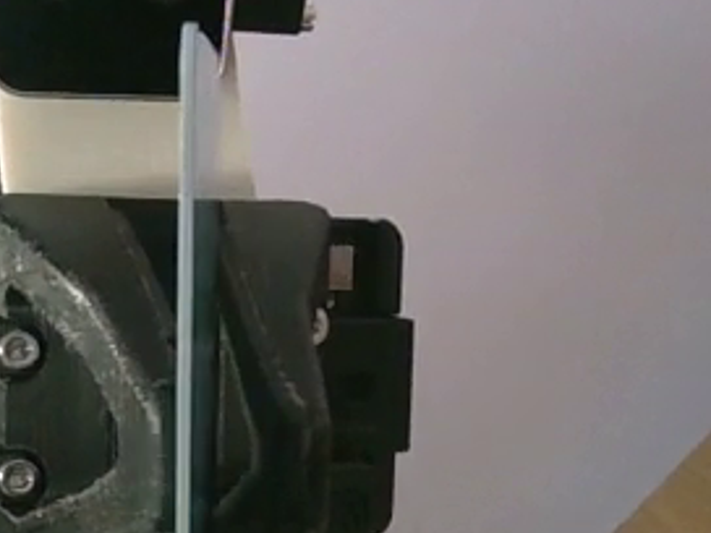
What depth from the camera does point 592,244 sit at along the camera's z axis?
2.266ft

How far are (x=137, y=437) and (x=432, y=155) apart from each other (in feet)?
1.846

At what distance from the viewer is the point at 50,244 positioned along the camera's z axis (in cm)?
14.7

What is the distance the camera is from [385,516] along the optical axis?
0.196 m

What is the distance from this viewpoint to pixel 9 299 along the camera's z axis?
0.511ft

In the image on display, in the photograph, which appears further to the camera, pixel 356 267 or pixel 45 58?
pixel 356 267

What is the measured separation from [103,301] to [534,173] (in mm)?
568

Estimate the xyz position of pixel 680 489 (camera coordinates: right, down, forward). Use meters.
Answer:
(0.196, 0.138, 0.651)

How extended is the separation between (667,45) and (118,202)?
566 mm

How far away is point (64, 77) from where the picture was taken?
0.174 metres

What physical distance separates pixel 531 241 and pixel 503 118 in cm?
8.0

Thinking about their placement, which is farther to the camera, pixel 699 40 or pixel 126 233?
pixel 699 40

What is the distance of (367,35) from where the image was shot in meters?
0.654

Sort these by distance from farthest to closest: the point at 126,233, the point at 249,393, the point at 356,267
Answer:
the point at 356,267
the point at 126,233
the point at 249,393

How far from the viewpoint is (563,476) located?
2.341 feet

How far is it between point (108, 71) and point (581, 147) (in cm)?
53.7

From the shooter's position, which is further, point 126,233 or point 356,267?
point 356,267

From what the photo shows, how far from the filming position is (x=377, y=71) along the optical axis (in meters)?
0.658

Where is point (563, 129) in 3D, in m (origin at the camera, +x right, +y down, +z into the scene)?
(0.125, -0.083, 0.678)

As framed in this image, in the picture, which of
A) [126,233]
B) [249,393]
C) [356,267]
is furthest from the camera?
[356,267]

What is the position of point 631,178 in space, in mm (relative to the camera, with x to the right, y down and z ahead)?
(168, -52, 687)

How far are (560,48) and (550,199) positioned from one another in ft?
0.300

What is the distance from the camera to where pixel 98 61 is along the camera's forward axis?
17.5 cm
